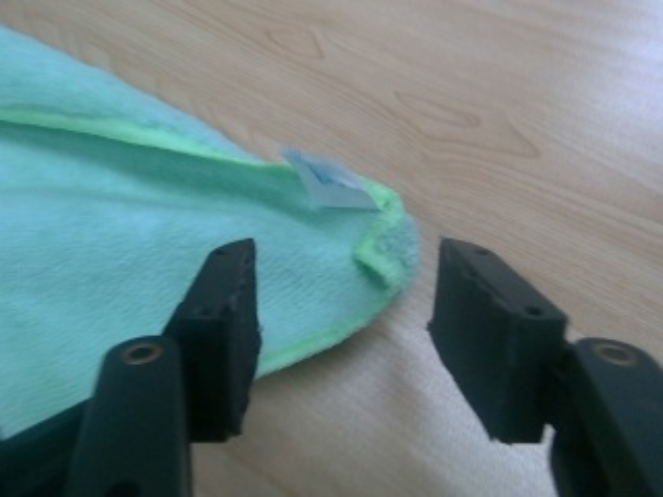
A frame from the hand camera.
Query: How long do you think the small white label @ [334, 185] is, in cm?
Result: 3.6 cm
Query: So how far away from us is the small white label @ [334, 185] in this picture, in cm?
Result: 16.2 cm
